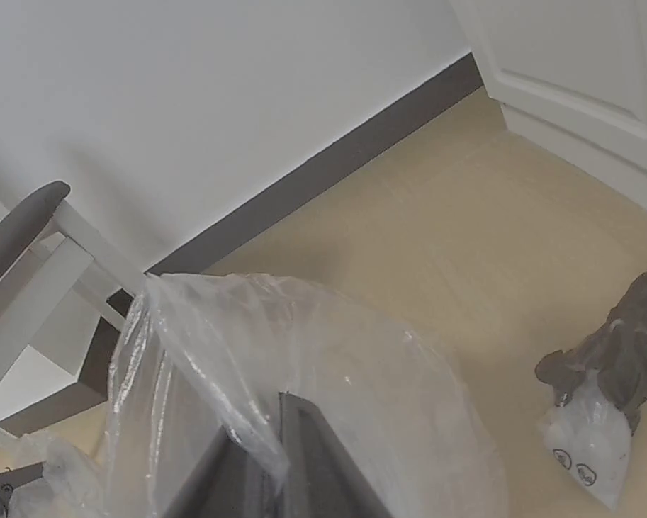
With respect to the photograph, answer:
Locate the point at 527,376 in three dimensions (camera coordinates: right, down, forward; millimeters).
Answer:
(234, 137, 395)

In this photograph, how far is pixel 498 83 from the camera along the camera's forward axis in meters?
0.561

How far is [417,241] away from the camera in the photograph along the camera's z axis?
627 mm

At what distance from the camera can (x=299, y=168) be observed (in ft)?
2.766

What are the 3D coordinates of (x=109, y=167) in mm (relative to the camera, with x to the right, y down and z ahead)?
(-489, -202, 734)

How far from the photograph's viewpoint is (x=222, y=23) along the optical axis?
62.0 centimetres

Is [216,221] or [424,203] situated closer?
[424,203]

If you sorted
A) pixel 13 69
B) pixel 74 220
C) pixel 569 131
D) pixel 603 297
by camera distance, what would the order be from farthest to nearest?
1. pixel 13 69
2. pixel 569 131
3. pixel 603 297
4. pixel 74 220

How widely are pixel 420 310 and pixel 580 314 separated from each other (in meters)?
0.215

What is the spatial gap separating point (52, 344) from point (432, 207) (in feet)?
2.833

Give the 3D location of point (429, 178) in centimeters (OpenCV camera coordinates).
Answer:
(21.3, -15.6, 71.5)

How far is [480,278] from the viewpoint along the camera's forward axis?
51.4 cm

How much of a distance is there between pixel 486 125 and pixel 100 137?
844 mm

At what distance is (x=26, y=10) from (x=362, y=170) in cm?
84.0

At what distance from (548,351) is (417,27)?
0.687 metres

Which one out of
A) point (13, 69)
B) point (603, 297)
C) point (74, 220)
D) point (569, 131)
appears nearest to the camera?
point (74, 220)

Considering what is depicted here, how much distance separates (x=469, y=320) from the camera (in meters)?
0.483

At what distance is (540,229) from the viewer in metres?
0.507

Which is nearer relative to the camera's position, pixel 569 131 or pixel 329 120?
pixel 569 131

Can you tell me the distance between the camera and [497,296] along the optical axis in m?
0.482

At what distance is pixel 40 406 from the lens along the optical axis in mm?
754

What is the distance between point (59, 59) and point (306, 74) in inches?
21.13

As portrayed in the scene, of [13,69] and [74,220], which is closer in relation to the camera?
[74,220]
